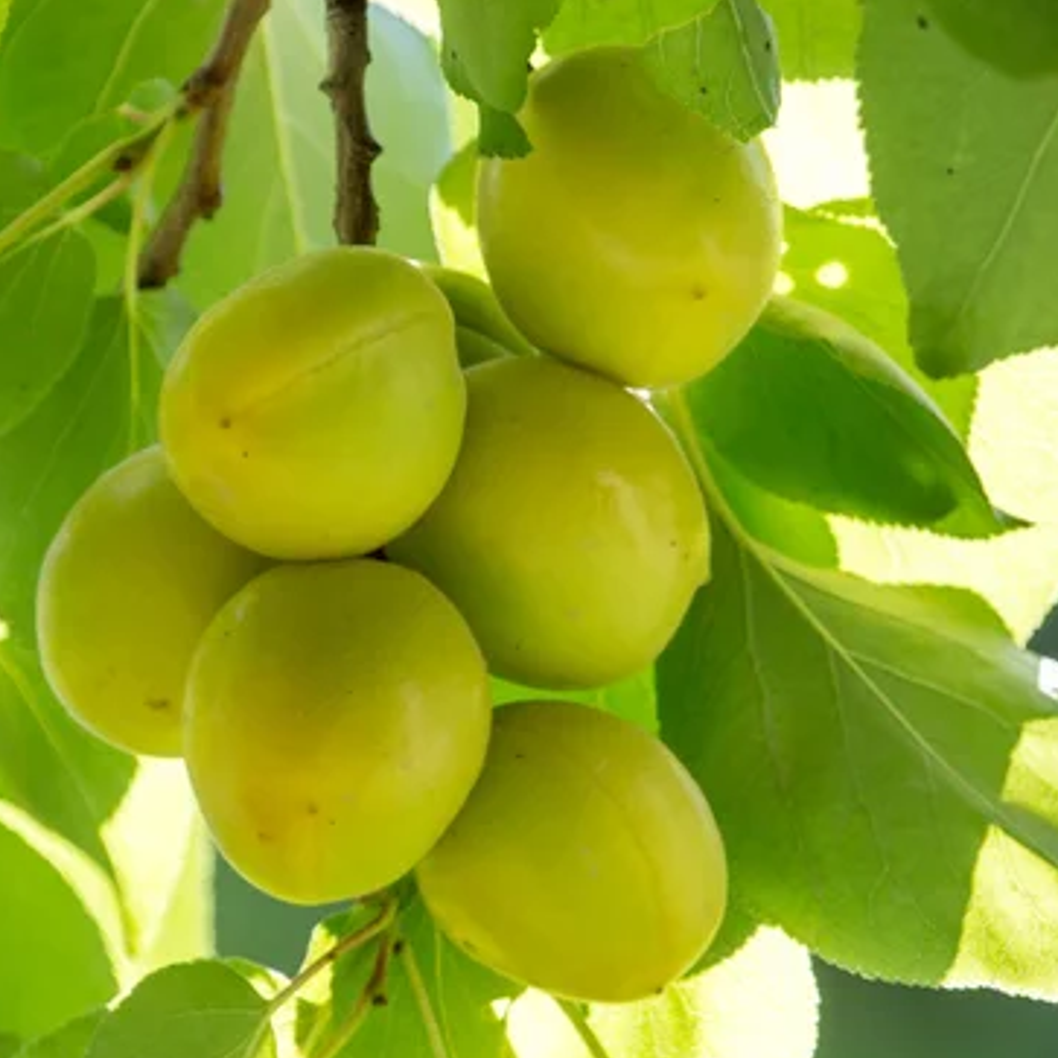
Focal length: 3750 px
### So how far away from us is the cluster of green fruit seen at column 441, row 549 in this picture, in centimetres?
Maybe 44.2 cm.

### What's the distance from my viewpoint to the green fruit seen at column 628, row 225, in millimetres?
It's about 439 mm away.

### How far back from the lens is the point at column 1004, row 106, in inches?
14.6 in.

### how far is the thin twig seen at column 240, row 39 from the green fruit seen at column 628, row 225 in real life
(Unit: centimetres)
Best guess: 8.2 cm.

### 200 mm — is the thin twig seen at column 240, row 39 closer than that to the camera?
No

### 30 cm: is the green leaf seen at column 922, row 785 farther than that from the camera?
Yes

